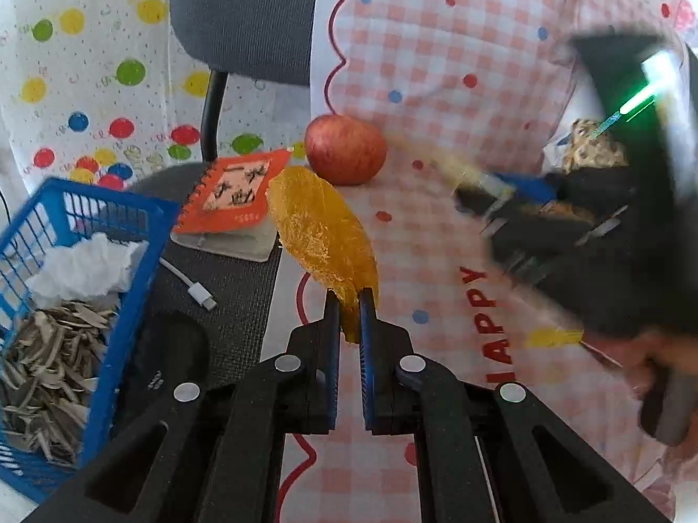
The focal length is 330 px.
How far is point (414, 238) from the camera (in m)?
0.27
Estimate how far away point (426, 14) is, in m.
0.25
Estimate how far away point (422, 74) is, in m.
0.28
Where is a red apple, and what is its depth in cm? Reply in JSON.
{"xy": [345, 149], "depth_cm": 28.9}
